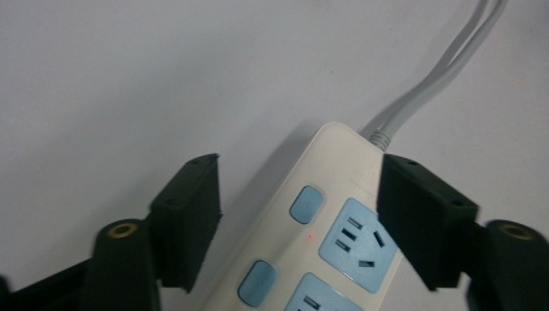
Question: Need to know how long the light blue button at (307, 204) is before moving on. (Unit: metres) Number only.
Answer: 0.018

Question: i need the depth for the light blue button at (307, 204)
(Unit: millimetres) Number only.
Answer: 140

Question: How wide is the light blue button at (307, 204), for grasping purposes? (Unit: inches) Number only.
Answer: 0.5

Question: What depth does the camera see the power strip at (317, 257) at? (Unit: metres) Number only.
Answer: 0.133

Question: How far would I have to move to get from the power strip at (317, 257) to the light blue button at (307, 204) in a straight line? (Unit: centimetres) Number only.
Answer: 2.5

